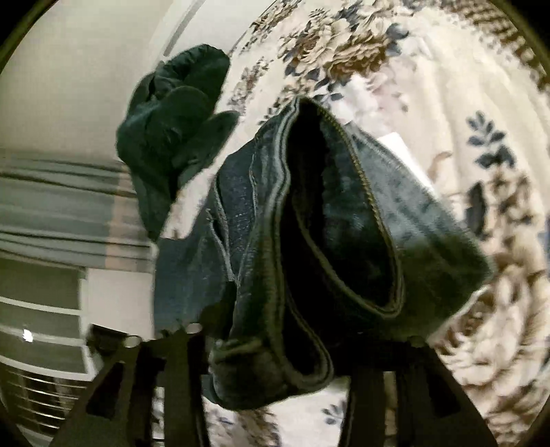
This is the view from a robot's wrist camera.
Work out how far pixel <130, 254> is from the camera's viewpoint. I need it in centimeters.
about 112 centimeters

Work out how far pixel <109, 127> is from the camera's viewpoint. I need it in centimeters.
about 91 centimeters

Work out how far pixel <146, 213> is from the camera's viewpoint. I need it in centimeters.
about 73 centimeters

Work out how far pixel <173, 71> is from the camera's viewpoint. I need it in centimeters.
about 65 centimeters

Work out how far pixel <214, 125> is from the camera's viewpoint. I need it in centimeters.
about 51 centimeters

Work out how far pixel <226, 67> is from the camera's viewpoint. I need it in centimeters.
about 66 centimeters

